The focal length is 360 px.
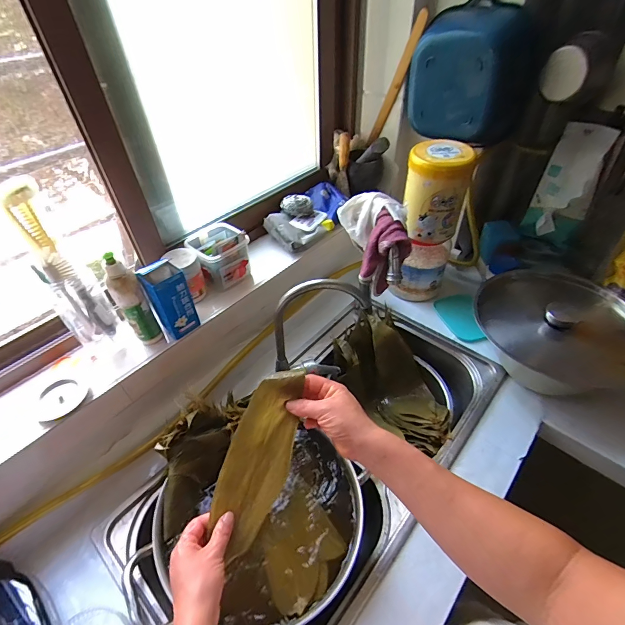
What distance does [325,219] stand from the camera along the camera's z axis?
0.868 metres

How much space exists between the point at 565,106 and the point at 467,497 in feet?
2.565

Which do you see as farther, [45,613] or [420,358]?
[420,358]

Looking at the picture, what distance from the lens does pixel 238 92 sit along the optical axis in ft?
3.016

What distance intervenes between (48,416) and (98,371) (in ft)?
0.303

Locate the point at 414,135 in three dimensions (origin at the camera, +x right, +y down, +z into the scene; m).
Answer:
(0.246, -0.428, 0.870)

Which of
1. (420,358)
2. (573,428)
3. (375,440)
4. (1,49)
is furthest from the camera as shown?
(420,358)

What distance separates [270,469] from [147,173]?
1.758ft

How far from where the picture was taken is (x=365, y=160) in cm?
90.8

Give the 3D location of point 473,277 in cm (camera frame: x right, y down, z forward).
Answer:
(45.4, -10.0, 101.9)

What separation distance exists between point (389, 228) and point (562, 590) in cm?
48.6

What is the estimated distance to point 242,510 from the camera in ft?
1.560

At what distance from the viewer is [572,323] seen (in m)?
0.703

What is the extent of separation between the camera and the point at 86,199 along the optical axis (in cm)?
61.1

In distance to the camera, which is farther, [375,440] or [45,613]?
[45,613]

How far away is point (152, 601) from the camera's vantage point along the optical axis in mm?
535

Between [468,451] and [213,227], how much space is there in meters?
0.660

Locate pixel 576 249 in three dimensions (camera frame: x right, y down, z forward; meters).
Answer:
(0.653, -0.156, 0.892)

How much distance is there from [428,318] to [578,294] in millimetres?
320

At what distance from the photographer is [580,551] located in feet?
1.055

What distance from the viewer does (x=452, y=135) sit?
74.9 cm

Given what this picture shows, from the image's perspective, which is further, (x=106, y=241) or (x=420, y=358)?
(x=420, y=358)

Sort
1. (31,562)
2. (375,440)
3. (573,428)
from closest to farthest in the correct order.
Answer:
(375,440) < (31,562) < (573,428)
